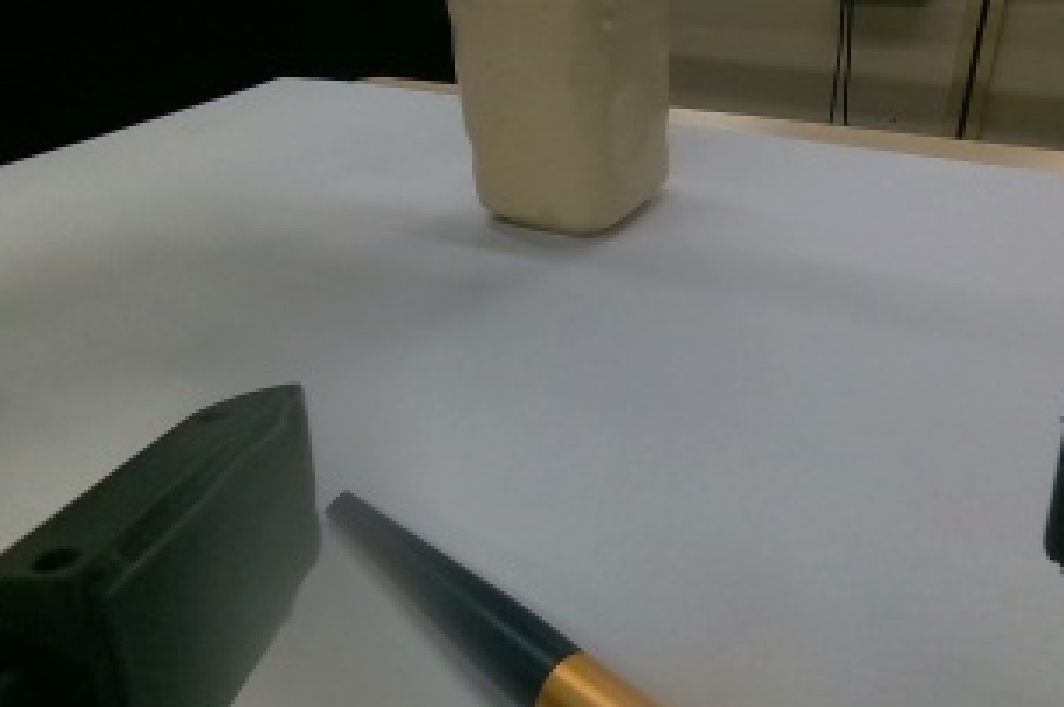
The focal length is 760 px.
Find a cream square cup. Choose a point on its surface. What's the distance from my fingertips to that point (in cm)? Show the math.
Where the fingertips would meet: at (671, 403), depth ≈ 11.2 cm
Cream square cup: at (558, 36), depth ≈ 30.9 cm
Forward = object depth - fingertip depth = 30.9 - 11.2 = 19.7 cm
Right of the fingertips ≈ -3.1 cm
Down from the fingertips ≈ -13.8 cm
Total distance = √(forward² + right² + down²) = √(19.7² + (-3.1)² + (-13.8)²) = 24.3 cm
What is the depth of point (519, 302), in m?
0.315
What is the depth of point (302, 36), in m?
1.176
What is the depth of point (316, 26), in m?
1.191
